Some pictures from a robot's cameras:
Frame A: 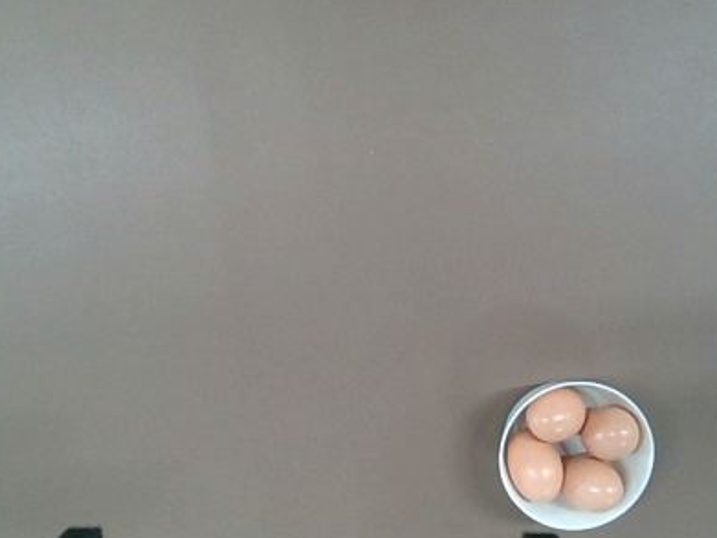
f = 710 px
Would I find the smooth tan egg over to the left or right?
right
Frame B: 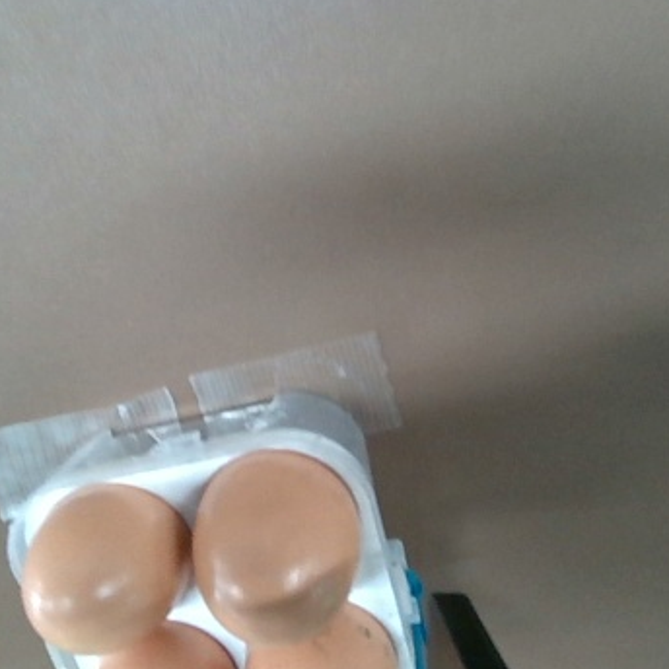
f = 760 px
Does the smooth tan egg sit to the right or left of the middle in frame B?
left
